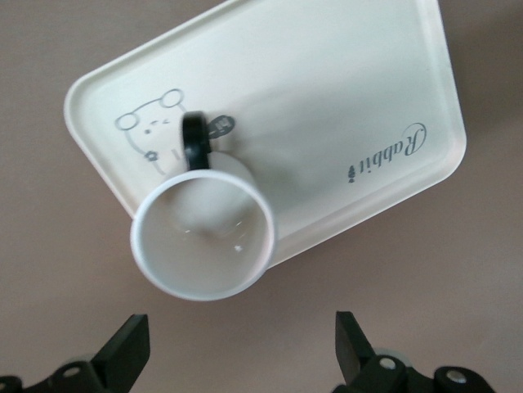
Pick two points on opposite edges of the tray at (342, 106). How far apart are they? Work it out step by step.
True size ≈ 31.4 cm
Edge pixels: (118, 200), (444, 34)
Size in the image = sqrt((444 - 118)^2 + (200 - 34)^2) = 366 px
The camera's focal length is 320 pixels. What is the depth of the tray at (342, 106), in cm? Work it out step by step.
Depth = focal length * true size / size in the image = 320 * 31.4 / 366 = 27.5 cm
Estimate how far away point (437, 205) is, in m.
0.331
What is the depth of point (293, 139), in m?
0.282
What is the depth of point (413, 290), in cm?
36.6
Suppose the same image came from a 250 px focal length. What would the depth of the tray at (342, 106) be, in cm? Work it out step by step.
Depth = focal length * true size / size in the image = 250 * 31.4 / 366 = 21.4 cm
